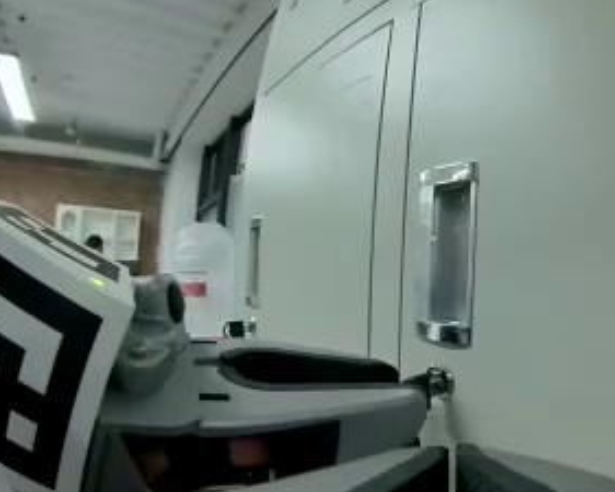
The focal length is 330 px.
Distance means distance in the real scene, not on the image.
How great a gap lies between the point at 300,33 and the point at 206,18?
8.227 feet

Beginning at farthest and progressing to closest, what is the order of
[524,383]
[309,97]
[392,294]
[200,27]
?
1. [200,27]
2. [309,97]
3. [392,294]
4. [524,383]

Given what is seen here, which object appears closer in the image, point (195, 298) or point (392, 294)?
point (392, 294)

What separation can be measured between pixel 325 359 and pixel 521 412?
10.8cm

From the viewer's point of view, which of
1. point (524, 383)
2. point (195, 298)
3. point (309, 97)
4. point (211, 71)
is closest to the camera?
point (524, 383)

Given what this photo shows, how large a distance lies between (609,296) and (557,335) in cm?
3.2

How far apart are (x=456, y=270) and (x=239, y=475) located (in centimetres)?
14.5

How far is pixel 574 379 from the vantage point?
0.107 metres

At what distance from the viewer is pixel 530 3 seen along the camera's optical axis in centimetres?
14.6

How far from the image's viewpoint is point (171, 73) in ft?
10.353

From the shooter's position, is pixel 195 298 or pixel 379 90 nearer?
pixel 379 90

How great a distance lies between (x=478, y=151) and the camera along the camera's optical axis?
16.9 cm

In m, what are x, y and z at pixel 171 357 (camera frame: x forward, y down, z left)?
(0.135, 0.042, 0.056)

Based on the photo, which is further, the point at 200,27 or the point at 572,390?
the point at 200,27

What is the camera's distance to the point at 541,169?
0.134 meters

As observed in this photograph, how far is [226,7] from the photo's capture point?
2.231 m

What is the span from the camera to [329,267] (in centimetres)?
28.6

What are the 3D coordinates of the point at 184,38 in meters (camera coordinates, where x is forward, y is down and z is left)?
(2.611, -1.610, 1.065)

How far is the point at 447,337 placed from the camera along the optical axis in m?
0.173

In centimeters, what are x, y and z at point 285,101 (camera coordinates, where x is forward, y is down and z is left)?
(40.8, -17.2, 3.3)

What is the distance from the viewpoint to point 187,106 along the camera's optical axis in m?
3.617

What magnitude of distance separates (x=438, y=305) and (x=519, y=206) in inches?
2.97

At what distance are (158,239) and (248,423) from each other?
196.32 inches
